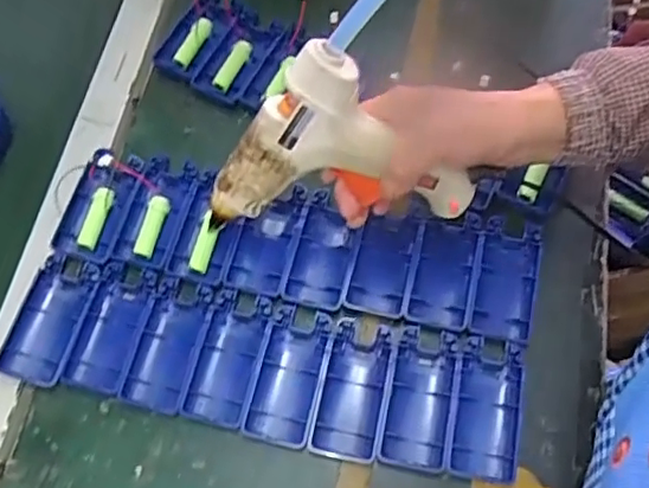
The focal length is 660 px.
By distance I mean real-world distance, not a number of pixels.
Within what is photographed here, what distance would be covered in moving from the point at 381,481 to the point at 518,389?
0.112 meters

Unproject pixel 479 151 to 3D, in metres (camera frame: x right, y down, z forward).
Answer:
(0.095, -0.057, 0.405)

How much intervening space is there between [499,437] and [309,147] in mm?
231

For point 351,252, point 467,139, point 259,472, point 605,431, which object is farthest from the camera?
point 351,252

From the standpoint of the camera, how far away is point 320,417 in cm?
44.7

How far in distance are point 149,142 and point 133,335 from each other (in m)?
0.179

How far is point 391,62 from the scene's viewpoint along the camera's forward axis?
71.6 cm

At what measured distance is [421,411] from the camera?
451 millimetres

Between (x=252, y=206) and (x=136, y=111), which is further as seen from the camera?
(x=136, y=111)

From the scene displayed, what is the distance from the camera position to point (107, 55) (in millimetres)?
613

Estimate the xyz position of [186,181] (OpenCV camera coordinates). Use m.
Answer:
(-0.111, -0.050, 0.531)

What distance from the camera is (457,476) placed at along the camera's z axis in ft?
1.400

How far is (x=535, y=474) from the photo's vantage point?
43.6cm

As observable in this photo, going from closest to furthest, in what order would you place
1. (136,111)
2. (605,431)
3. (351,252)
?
(605,431) → (351,252) → (136,111)

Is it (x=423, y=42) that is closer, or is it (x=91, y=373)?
(x=91, y=373)

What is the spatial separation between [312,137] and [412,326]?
0.155 meters

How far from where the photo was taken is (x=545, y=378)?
0.459 meters

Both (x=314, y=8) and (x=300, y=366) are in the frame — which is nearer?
(x=300, y=366)

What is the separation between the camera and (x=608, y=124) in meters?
0.401

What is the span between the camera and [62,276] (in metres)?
0.495

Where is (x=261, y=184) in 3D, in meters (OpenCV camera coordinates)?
(-0.042, -0.040, 0.441)

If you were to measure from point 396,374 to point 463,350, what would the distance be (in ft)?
0.167

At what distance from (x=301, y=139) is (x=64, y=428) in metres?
0.262
